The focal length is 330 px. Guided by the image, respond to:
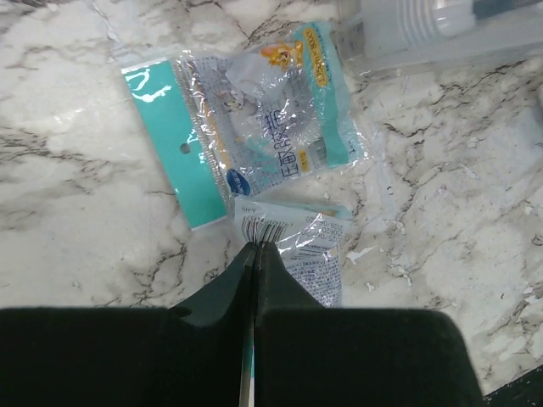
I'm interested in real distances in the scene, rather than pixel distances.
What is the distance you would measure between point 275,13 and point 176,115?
6.7cm

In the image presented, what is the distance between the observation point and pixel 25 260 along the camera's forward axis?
0.157 m

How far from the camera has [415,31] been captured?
128 mm

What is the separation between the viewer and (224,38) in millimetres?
153

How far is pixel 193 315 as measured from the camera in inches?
2.73

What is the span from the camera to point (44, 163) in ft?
0.486

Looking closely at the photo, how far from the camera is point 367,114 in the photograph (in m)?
0.180

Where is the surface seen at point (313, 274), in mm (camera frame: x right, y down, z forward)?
(20, 34, 171)

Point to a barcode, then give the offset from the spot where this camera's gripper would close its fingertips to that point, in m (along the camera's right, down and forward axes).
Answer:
(301, 250), offset (0.020, 0.002, 0.015)

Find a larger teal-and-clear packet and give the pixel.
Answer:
(254, 127)

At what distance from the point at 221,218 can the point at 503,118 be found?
0.596 ft

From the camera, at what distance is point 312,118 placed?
0.160m

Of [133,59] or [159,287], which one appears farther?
[159,287]

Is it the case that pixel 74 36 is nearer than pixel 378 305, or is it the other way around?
pixel 74 36

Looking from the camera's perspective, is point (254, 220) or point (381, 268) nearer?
point (254, 220)

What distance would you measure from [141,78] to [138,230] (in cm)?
7.2

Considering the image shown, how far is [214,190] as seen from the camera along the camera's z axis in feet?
0.546

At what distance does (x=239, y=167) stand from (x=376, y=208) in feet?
0.283

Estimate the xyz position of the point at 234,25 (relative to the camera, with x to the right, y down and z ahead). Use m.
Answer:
(-0.018, -0.084, 0.152)
